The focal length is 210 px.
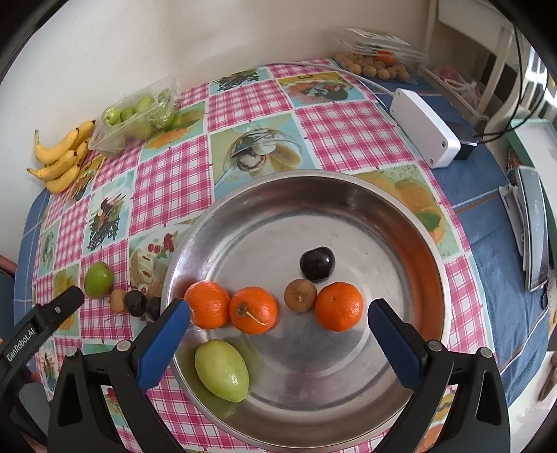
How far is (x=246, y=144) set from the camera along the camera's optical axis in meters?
0.246

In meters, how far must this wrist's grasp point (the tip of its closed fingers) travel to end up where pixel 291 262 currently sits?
0.061

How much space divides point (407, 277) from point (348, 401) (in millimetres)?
119

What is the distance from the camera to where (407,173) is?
0.204 m

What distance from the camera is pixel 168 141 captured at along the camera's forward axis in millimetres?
274

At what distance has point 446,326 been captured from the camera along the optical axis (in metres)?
0.116

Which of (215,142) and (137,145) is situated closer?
(215,142)

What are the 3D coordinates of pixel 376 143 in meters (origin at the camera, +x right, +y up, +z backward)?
(0.121, 0.118, -0.224)

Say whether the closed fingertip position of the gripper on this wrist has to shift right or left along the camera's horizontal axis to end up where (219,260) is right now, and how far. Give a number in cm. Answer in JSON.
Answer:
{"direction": "left", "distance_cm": 5.5}

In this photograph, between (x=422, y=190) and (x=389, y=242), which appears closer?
(x=389, y=242)

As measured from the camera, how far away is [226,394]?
4.96 inches

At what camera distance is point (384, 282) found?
168 millimetres

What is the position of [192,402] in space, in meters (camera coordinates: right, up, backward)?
(-0.068, -0.129, -0.123)

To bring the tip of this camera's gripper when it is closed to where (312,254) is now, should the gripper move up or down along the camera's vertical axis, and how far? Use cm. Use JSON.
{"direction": "up", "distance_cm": 2.5}

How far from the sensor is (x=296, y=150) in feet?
0.763

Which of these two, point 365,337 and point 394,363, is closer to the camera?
point 394,363

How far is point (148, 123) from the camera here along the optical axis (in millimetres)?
264

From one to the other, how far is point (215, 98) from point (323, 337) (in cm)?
39.2

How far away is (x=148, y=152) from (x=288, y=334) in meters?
0.323

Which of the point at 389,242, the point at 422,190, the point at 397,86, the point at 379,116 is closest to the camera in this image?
the point at 389,242

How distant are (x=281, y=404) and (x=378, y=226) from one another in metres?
0.179

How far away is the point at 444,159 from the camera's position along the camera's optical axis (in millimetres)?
182

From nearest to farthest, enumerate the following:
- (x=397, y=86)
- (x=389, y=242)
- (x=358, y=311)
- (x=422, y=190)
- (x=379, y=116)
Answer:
1. (x=358, y=311)
2. (x=389, y=242)
3. (x=422, y=190)
4. (x=379, y=116)
5. (x=397, y=86)

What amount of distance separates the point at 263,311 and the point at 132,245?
7.35 inches

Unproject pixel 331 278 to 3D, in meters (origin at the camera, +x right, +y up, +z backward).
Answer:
(0.047, -0.034, -0.177)

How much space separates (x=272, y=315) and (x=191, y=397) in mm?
98

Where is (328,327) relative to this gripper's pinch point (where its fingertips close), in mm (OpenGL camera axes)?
(36, -28, -14)
